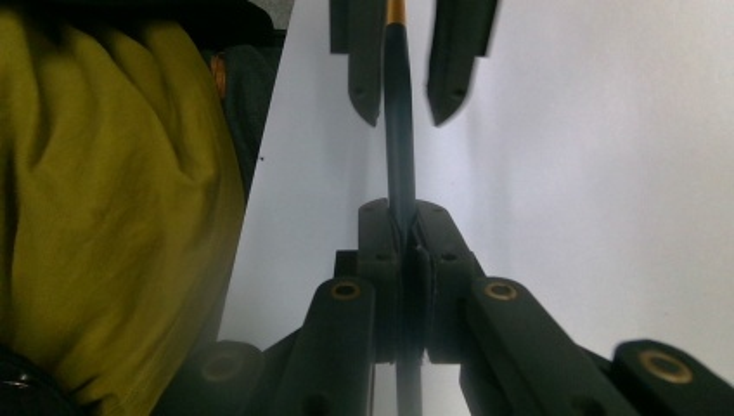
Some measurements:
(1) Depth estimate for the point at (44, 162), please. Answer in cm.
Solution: around 21.6 cm
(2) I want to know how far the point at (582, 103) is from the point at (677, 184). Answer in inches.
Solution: around 2.1 in
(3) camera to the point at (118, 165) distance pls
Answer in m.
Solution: around 0.231 m
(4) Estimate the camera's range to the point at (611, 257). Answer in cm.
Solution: around 15.7 cm
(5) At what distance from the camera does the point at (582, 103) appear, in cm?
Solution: around 17.6 cm
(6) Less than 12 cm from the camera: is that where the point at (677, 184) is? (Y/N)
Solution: N
